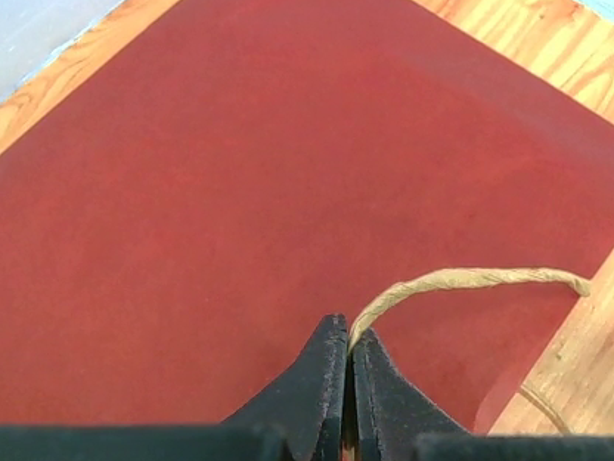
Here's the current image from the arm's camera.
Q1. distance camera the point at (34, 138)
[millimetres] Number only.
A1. 430

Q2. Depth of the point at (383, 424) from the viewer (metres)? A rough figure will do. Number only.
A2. 0.08

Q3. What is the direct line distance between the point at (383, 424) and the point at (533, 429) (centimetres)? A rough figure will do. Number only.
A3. 31

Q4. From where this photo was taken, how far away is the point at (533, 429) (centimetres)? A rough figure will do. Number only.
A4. 35

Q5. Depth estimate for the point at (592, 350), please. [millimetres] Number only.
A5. 364

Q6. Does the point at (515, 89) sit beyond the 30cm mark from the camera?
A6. yes

